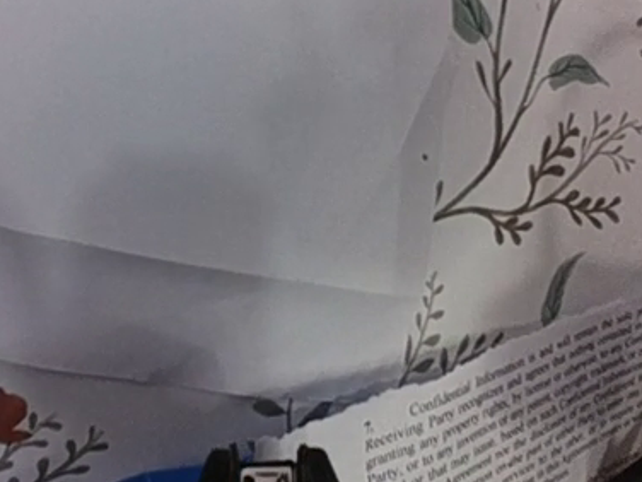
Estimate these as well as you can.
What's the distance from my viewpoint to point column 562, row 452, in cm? Measured from the camera, point column 562, row 452 is 15.0 centimeters away.
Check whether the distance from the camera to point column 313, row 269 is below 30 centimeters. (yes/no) yes
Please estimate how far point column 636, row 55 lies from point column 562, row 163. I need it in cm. Point column 636, row 55 and point column 562, row 163 sit about 5.9 centimeters from each other.
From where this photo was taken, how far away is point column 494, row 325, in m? Point column 494, row 325 lies at roughly 0.145 meters from the camera.
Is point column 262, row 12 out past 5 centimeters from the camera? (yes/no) yes
